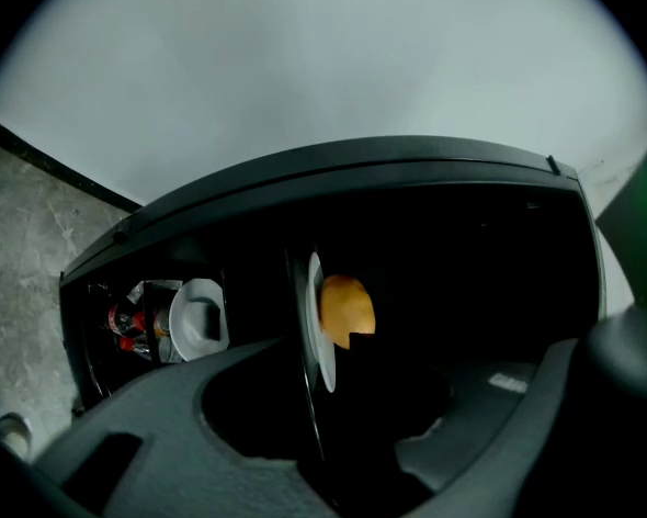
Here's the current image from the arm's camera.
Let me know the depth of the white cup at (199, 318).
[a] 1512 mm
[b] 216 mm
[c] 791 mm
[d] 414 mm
[b]
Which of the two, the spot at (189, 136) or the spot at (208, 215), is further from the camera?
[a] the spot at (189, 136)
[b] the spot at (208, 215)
[a]
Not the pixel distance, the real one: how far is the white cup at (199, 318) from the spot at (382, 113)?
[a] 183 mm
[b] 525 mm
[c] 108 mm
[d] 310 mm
[b]
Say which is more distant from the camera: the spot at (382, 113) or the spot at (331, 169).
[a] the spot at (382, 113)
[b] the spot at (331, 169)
[a]
